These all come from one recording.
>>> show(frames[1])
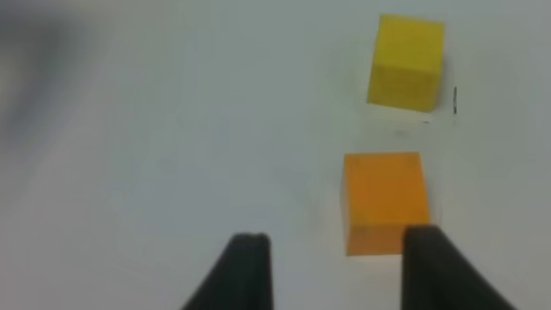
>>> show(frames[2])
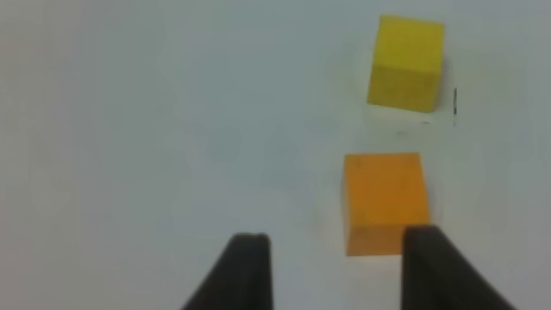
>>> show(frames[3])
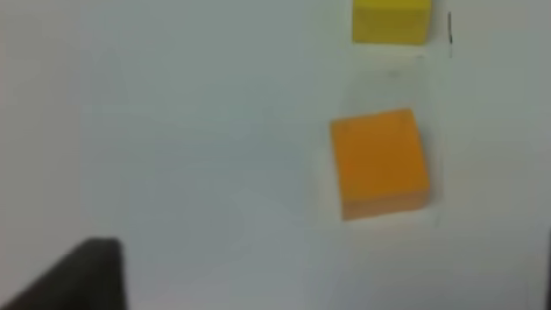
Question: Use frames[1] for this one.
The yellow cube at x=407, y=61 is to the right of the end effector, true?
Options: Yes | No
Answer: Yes

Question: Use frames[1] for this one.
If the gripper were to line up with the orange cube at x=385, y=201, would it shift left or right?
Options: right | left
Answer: right

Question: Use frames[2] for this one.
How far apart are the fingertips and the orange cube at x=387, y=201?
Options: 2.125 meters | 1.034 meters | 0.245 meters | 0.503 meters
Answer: 0.245 meters

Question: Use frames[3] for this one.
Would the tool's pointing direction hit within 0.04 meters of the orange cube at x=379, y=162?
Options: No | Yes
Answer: No

